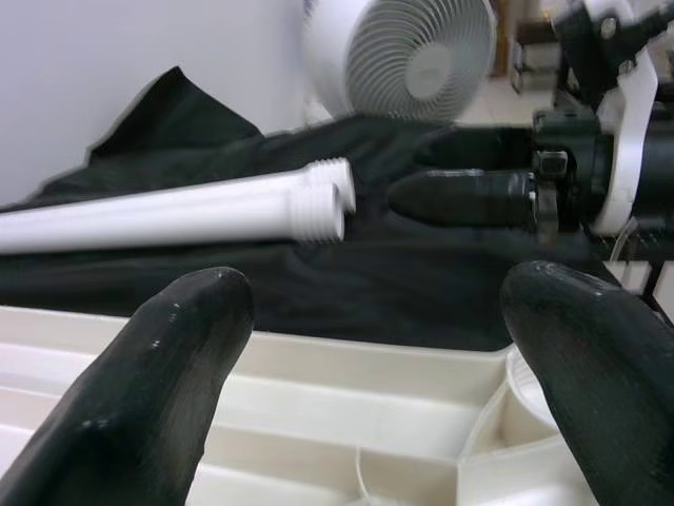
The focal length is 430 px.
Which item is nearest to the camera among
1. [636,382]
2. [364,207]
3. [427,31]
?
[636,382]

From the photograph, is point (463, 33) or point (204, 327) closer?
point (204, 327)

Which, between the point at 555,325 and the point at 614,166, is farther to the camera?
the point at 614,166

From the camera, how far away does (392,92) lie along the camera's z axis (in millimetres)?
617

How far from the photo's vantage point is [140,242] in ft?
1.187

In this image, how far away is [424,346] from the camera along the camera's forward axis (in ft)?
0.755

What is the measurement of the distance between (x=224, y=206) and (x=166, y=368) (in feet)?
0.962

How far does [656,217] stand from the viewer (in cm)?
18.7

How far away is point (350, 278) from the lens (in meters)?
0.286

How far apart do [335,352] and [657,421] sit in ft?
0.492

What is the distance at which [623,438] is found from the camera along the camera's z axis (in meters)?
0.065

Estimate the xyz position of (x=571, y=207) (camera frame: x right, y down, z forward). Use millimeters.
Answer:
(104, -20, 194)

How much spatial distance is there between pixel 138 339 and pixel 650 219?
0.687 feet

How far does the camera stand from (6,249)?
1.259 ft

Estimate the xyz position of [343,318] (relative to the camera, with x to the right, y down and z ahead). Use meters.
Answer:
(0.001, 0.040, 0.255)

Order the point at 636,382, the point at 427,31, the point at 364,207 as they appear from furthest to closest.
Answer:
the point at 427,31 > the point at 364,207 > the point at 636,382

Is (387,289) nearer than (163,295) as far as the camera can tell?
No

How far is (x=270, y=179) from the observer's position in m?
0.359

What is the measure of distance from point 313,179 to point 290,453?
0.216 m

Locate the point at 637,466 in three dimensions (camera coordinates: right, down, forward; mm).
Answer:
(43, 32, 63)

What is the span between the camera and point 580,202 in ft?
0.623

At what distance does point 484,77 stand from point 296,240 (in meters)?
0.479
